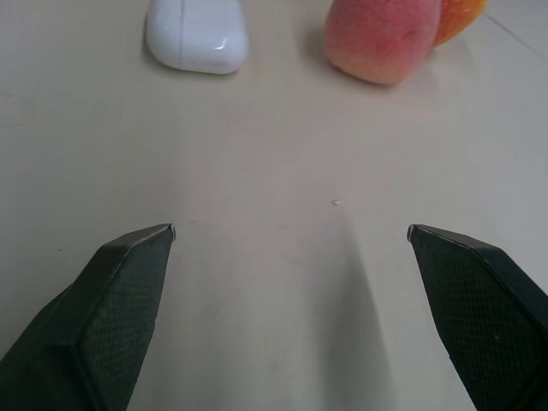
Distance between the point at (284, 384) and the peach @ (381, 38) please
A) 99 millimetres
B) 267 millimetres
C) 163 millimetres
C
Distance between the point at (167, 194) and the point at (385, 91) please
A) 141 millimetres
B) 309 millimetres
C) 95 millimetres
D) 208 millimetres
A
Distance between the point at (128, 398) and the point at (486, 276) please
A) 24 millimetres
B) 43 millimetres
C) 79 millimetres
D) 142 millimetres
C
